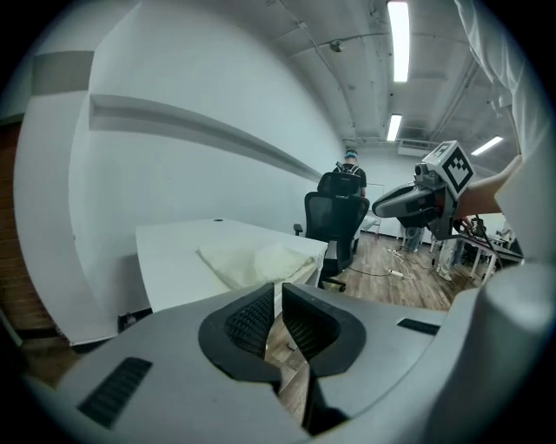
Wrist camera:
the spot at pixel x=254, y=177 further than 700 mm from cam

Yes.

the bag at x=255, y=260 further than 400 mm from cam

No.

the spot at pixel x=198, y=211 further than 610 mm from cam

Yes.

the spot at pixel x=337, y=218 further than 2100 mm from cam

No.

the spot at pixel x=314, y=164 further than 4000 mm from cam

No.

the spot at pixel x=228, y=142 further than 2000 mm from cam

No.

